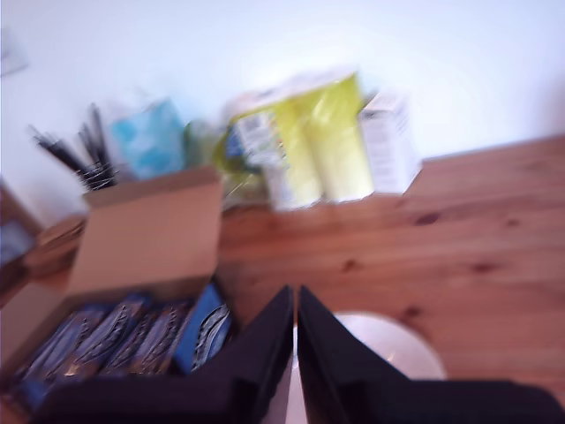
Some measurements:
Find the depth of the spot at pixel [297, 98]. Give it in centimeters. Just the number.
64.9
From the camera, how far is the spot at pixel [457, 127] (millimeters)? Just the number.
720
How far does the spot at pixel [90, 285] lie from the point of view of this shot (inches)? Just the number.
21.0
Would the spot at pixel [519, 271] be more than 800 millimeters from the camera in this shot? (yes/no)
No.
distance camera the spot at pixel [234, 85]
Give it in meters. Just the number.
0.758
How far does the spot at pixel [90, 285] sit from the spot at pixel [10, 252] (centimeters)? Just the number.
60.2
